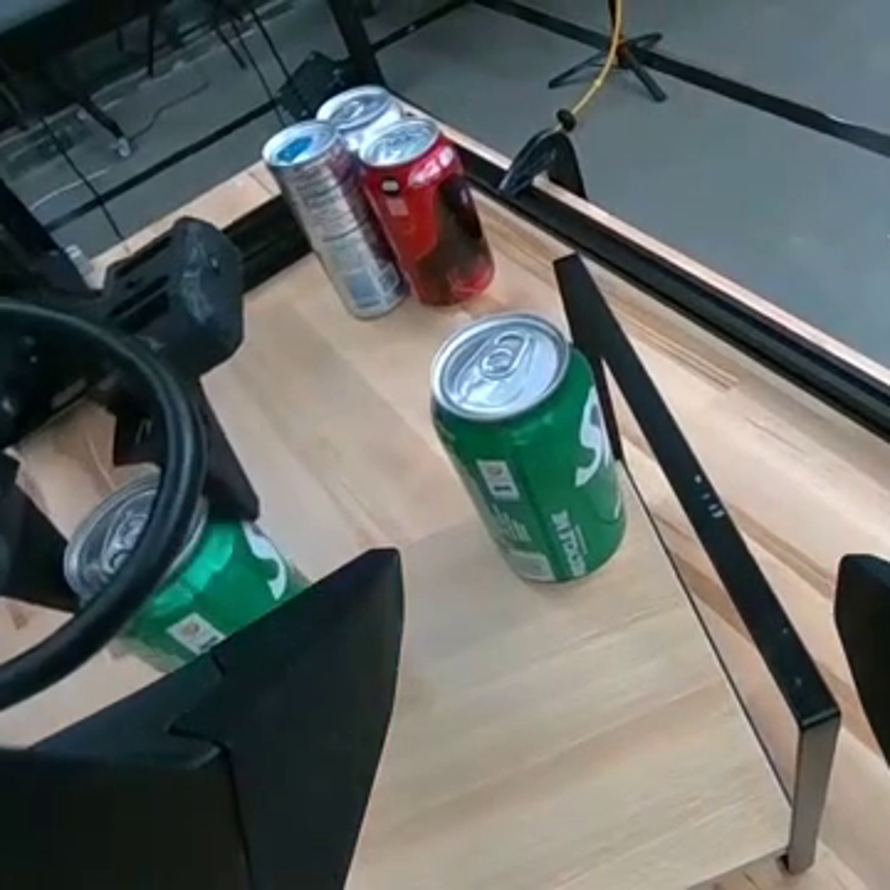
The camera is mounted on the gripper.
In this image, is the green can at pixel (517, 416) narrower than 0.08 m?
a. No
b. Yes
b.
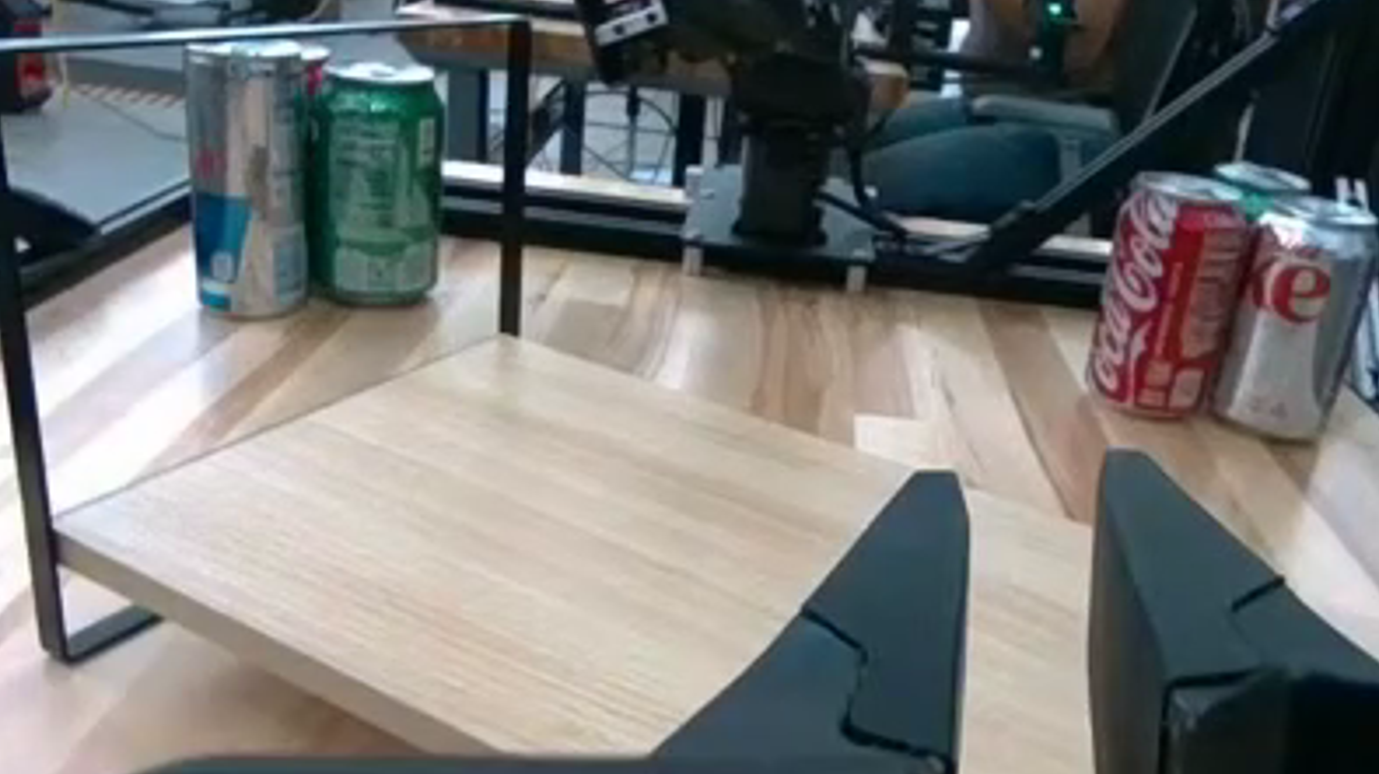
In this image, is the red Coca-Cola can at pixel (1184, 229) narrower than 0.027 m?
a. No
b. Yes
a.
